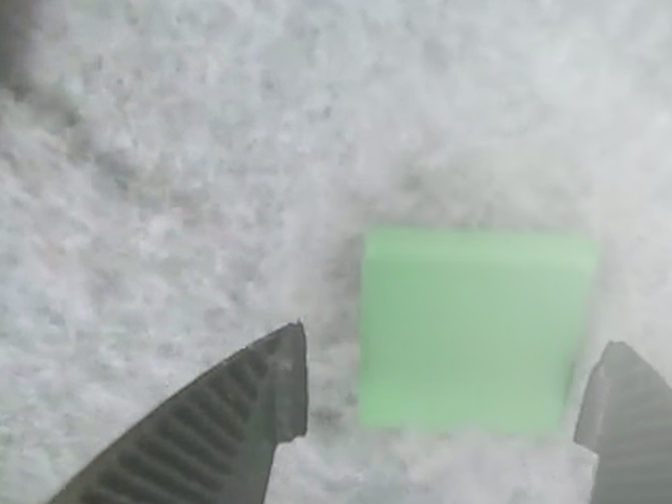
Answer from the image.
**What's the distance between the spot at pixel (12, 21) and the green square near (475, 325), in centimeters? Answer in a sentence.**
Measured in 3D, the distance from the spot at pixel (12, 21) to the green square near (475, 325) is 8.1 cm.

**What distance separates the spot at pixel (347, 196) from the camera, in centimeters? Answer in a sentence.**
From where the picture was taken, the spot at pixel (347, 196) is about 11.3 cm away.

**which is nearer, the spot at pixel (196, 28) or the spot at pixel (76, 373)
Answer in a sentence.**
When the spot at pixel (196, 28) and the spot at pixel (76, 373) are compared by distance to the camera, the closer is the spot at pixel (196, 28).

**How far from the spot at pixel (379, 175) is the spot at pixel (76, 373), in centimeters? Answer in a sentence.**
The spot at pixel (76, 373) and the spot at pixel (379, 175) sit about 6.7 cm from each other.

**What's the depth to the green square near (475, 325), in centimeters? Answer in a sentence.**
From where the picture was taken, the green square near (475, 325) is about 11.4 cm away.

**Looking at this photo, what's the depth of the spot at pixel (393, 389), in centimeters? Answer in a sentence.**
Measured from the camera, the spot at pixel (393, 389) is 12.2 cm away.

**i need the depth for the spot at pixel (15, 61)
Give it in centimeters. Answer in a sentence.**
Seen from the camera, the spot at pixel (15, 61) lies at a depth of 10.6 cm.

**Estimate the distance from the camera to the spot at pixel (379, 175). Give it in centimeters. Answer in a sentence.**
Seen from the camera, the spot at pixel (379, 175) lies at a depth of 11.1 cm.

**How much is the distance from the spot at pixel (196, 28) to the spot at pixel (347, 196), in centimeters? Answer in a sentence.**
The straight-line distance between the spot at pixel (196, 28) and the spot at pixel (347, 196) is 3.3 cm.

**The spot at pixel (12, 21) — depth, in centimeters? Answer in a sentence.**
From the viewpoint of this photo, the spot at pixel (12, 21) is 10.4 cm away.

